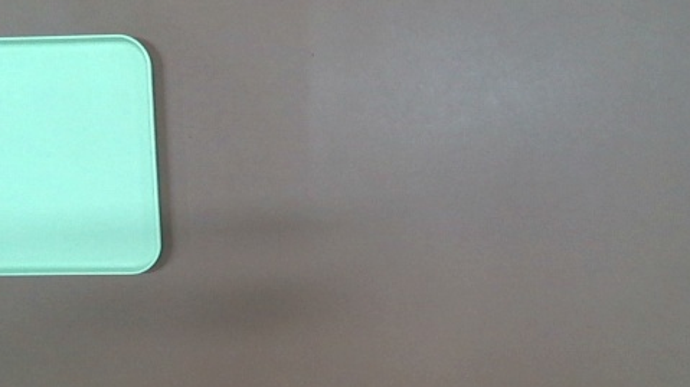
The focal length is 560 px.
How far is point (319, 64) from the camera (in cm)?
60.8
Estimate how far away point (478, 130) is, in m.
0.612
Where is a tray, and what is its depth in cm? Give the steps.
Location: (20, 143)
Edges: (20, 37), (22, 273)
Apparent size = √((22 - 20)² + (273 - 37)²) = 236 px
Physical size ≈ 26.7 cm
Depth = focal length · physical size / apparent size = 560 · 26.7 / 236 = 63.4 cm
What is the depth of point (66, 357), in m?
0.661
